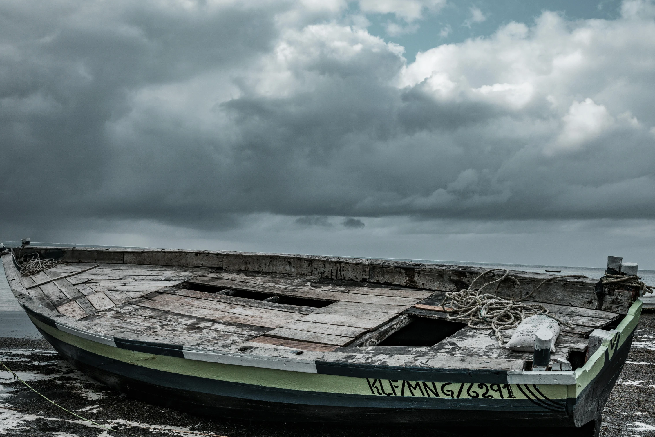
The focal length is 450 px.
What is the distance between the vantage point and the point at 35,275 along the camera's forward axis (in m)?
8.53

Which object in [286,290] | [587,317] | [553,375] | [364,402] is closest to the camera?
[553,375]

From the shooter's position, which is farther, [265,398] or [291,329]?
[291,329]

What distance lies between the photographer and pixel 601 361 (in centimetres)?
304

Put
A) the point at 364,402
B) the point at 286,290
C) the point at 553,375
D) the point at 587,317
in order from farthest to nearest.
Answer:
the point at 286,290 → the point at 587,317 → the point at 364,402 → the point at 553,375

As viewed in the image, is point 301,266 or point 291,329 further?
point 301,266

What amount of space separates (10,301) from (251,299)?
2095 centimetres

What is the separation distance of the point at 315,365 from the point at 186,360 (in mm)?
1342

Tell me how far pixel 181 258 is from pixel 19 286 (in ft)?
8.38

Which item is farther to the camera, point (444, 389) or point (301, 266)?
point (301, 266)

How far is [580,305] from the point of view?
4.51 metres

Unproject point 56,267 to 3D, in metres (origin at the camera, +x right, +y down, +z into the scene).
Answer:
(-5.37, 0.98, 8.98)

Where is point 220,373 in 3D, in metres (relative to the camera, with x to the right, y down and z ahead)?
(-0.91, 1.32, 3.85)

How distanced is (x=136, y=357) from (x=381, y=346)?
2392mm

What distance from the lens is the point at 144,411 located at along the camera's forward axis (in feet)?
16.4

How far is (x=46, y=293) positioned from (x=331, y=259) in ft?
14.6

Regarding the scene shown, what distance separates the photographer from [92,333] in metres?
4.69

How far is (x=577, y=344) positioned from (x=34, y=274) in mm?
9121

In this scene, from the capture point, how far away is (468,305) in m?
4.59

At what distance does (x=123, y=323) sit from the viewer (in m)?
5.18

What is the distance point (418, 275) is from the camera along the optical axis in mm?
5860

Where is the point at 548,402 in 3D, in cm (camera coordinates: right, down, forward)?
(136, 113, 279)

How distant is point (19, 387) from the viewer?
21.8 ft
